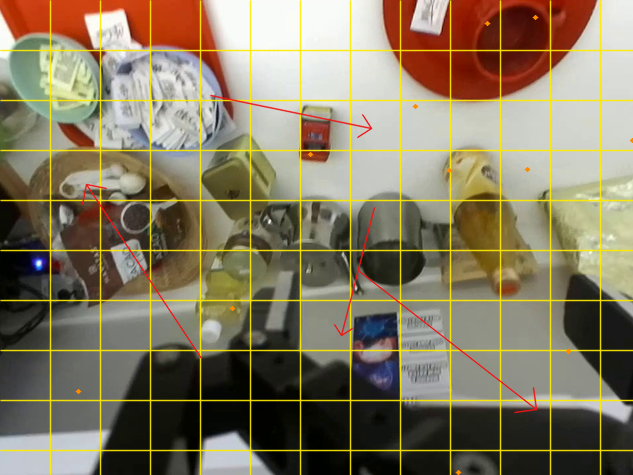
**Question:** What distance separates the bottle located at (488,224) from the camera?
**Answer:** 59.5 centimetres

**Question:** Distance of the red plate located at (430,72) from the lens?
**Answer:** 65.5 centimetres

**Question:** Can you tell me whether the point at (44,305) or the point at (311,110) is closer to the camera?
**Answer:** the point at (311,110)

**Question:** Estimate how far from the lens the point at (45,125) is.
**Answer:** 78.1 centimetres

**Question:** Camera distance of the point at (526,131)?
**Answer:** 70.9 centimetres

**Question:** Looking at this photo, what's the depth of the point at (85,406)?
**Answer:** 74.8 centimetres

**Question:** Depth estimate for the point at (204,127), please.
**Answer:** 67.6 centimetres

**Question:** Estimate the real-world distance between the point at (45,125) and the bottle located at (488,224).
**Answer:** 68.3 centimetres

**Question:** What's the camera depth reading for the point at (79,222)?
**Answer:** 73.6 centimetres

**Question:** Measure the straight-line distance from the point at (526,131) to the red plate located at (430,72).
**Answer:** 17.9 centimetres

